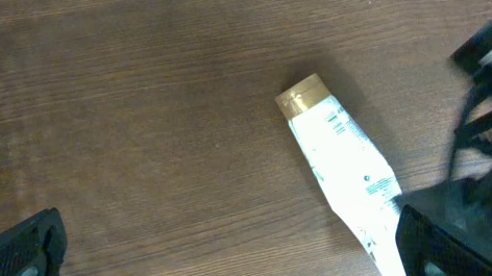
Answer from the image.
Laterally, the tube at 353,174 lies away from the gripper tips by 4 in right.
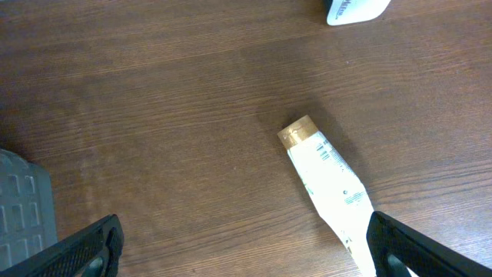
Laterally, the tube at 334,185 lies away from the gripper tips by 4 in right.
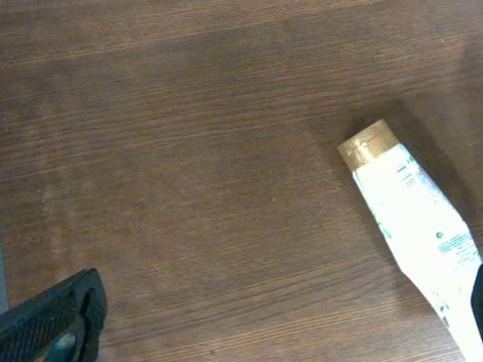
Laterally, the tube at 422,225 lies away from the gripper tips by 4 in right.
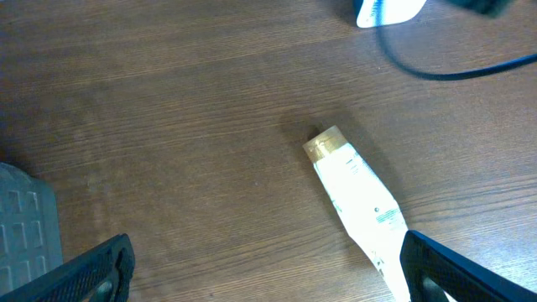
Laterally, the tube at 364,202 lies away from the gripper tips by 4 in right.
